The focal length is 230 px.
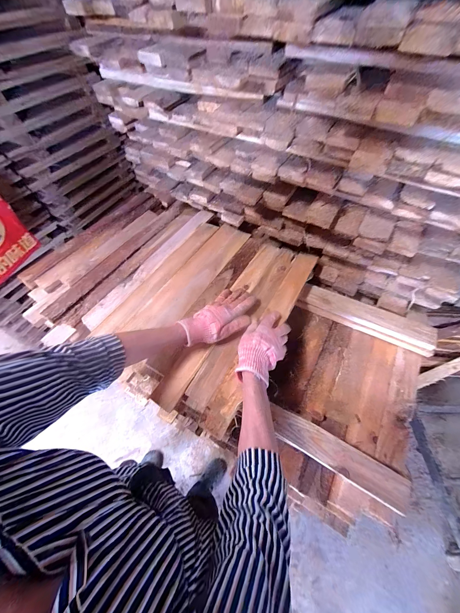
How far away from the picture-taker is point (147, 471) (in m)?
0.432

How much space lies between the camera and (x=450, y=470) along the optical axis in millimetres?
1192

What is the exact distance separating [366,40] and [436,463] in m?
1.491

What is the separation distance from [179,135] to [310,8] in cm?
40.0

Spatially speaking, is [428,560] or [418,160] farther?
[428,560]

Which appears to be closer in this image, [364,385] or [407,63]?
[407,63]

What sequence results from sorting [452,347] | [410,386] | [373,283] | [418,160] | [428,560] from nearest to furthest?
[418,160] → [410,386] → [373,283] → [428,560] → [452,347]

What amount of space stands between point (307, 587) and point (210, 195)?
62.53 inches

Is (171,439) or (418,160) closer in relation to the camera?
(418,160)

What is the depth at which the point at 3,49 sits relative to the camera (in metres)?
0.776

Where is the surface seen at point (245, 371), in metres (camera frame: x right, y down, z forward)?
(0.028, 0.118, 0.421)

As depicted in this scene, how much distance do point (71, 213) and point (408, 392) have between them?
1.488m

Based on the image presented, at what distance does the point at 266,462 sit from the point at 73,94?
1.479 meters

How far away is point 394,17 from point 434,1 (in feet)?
0.220

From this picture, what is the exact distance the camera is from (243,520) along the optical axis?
0.275 m

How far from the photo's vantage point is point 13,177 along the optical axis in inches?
35.88

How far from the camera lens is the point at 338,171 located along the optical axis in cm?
52.2

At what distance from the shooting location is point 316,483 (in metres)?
0.458

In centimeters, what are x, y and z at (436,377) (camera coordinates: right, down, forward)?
(105.9, 36.5, 119.3)

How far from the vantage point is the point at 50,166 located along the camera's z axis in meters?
1.000

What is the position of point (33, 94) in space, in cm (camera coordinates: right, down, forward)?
(-74.9, -80.9, 88.8)

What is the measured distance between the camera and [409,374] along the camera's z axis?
0.554 m

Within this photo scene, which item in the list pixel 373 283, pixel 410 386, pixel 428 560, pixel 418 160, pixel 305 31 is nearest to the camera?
pixel 305 31
